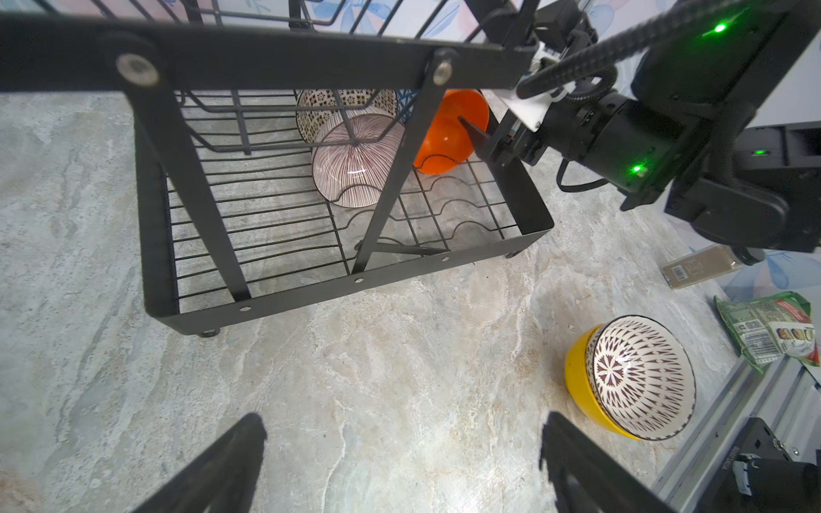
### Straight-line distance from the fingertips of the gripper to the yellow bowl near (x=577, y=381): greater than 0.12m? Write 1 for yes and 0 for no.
1

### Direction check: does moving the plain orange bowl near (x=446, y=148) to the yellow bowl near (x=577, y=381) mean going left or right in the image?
right

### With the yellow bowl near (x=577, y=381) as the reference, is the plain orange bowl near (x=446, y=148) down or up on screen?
up

